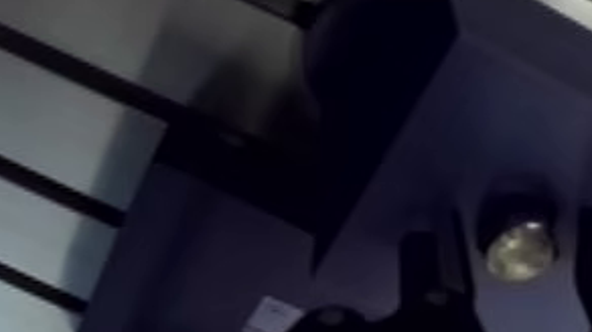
What's the camera depth reading for the silvery steel bolt at pixel (520, 245) in mm? No need to be exact. About 176 millimetres.
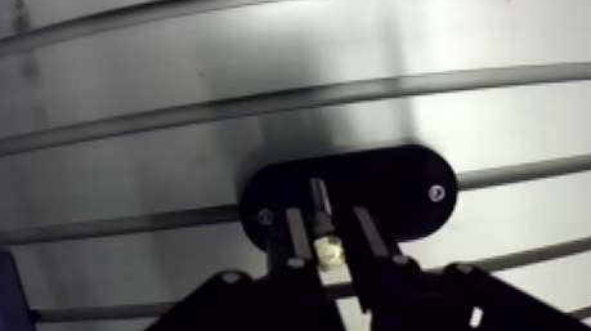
What's the camera depth reading for the black oval plate at pixel (406, 182) in mm? No need to be exact. About 225 millimetres.
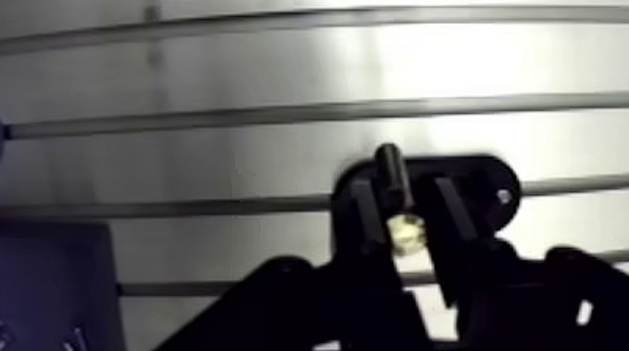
What's the camera depth reading for point (258, 113) in mm? No need to be exact. About 325 millimetres.
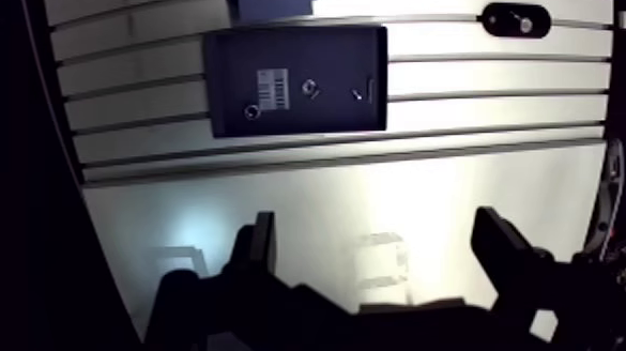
What's the camera depth reading for the tiny metal bolt at pixel (308, 88) in mm? No need to be exact. About 486 millimetres.
